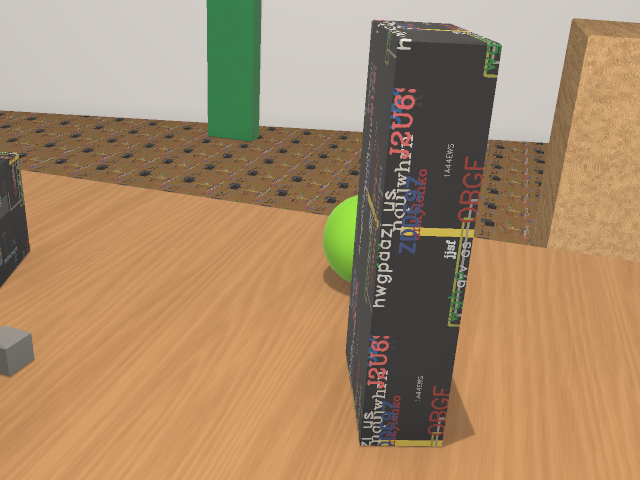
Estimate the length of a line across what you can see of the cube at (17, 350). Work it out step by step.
True span ≈ 2.1 cm
Opposite edges: (17, 329), (17, 371)
Apparent span = 371 − 329 = 42 px
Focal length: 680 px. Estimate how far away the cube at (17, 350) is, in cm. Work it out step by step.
Distance = focal length × true span / apparent span = 680 × 2.1 / 42 = 34.0 cm
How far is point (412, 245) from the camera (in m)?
0.271
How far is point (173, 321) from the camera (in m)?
0.403
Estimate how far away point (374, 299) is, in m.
0.280
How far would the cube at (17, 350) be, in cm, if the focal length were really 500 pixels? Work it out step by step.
Distance = focal length × true span / apparent span = 500 × 2.1 / 42 = 25.0 cm
